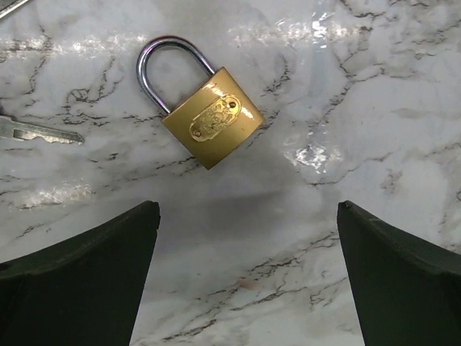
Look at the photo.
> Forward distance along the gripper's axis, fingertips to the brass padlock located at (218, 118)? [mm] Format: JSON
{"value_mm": 26}
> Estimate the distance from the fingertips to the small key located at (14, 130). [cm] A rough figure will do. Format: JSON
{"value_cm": 10}
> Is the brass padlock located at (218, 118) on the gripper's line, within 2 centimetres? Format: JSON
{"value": false}
